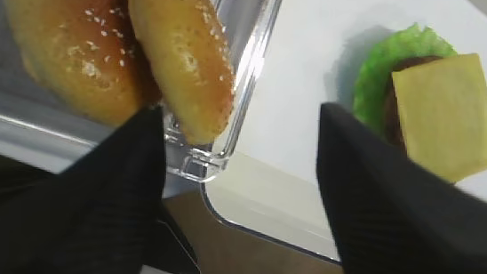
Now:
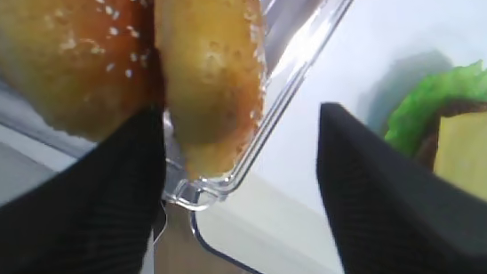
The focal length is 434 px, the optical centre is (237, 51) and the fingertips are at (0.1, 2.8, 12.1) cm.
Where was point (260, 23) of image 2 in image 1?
[211, 12]
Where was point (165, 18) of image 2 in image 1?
[138, 18]
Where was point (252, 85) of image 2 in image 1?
[216, 56]
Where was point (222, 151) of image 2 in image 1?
[207, 112]
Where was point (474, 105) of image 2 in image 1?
[420, 59]
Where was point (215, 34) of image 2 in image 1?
[177, 20]
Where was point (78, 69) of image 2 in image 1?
[84, 62]
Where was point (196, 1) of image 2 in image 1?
[157, 1]
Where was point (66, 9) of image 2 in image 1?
[66, 22]
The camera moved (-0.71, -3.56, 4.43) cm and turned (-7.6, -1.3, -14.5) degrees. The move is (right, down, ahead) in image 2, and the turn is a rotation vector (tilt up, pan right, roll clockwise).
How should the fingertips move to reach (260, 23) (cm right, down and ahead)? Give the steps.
Match in image 1: (211, 12)
Lens distortion: small
Corrected for the turn = (211, 12) rotated by (7.6, 1.3, 14.5) degrees = (238, -51)
Parallax in y = -51 - 23 = -74 px
Pixels from centre = -51 - 51 = -102 px
Depth = (focal length × move down - pixels from centre × move ahead) / parallax = (434 × (-3.56) - (-102) × 4.43) / (-74) = (-1545.04 - (-451.86)) / (-74) = -1093.18 / (-74) = 14.8 cm
Right of the camera = (x - centre x) × depth / focal length = (260 - 237) × 14.8 / 434 = 0.8 cm
Down from the camera = (y - centre y) × depth / focal length = (23 - 51) × 14.8 / 434 = -1.0 cm
From the fingertips = (right, down, depth) - fingertips = (0.8, -1.0, 14.8) - (0.1, 2.8, 12.1) = (0.7, -3.8, 2.7) cm
Between the fingers? no
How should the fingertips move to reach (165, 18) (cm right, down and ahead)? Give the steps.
Match in image 1: (138, 18)
Lens distortion: small
Corrected for the turn = (138, 18) rotated by (7.6, 1.3, 14.5) degrees = (165, -63)
Parallax in y = -63 - 18 = -81 px
Pixels from centre = -63 - 51 = -114 px
Depth = (focal length × move down - pixels from centre × move ahead) / parallax = (434 × (-3.56) - (-114) × 4.43) / (-81) = (-1545.04 - (-505.02)) / (-81) = -1040.02 / (-81) = 12.8 cm
Right of the camera = (x - centre x) × depth / focal length = (165 - 237) × 12.8 / 434 = -2.1 cm
Down from the camera = (y - centre y) × depth / focal length = (18 - 51) × 12.8 / 434 = -1.0 cm
From the fingertips = (right, down, depth) - fingertips = (-2.1, -1.0, 12.8) - (0.1, 2.8, 12.1) = (-2.2, -3.8, 0.7) cm
Between the fingers? no
